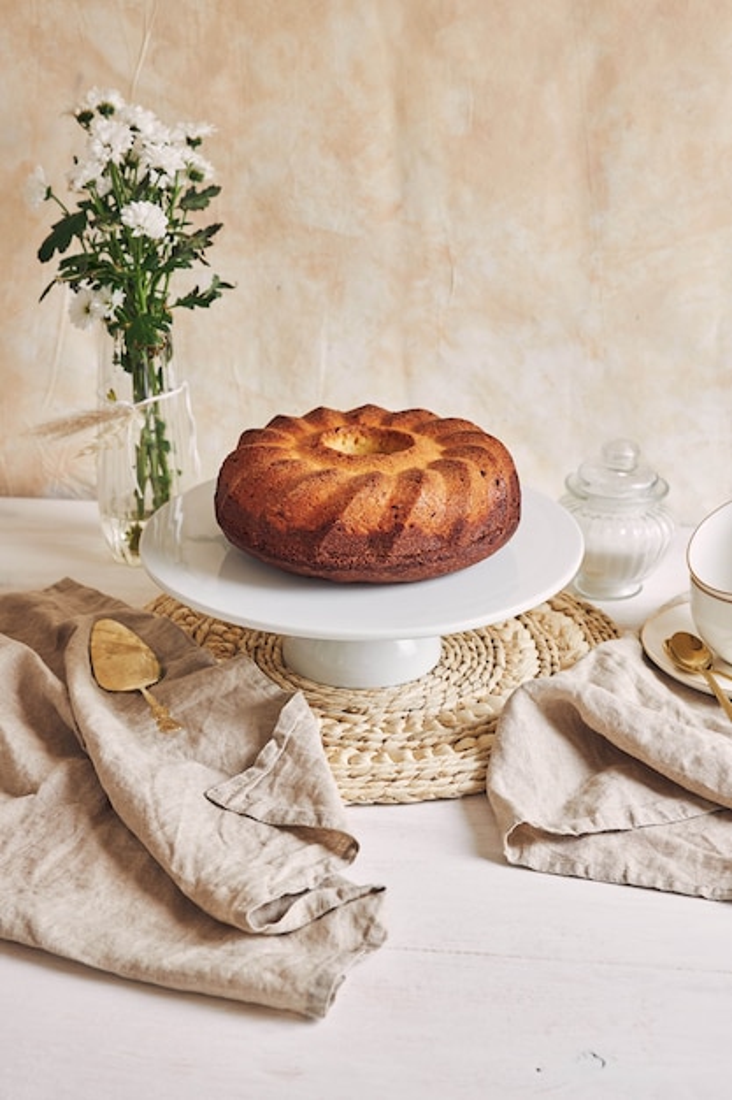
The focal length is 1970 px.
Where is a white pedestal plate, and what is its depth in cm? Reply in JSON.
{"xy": [358, 608], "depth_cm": 137.9}
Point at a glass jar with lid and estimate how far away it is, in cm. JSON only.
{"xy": [618, 521], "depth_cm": 162.6}
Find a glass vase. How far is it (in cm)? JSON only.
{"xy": [141, 440], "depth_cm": 165.0}
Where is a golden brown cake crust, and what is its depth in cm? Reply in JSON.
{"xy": [369, 496], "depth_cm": 138.4}
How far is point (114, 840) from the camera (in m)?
1.286
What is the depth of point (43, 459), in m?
1.876
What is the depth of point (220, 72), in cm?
170.2
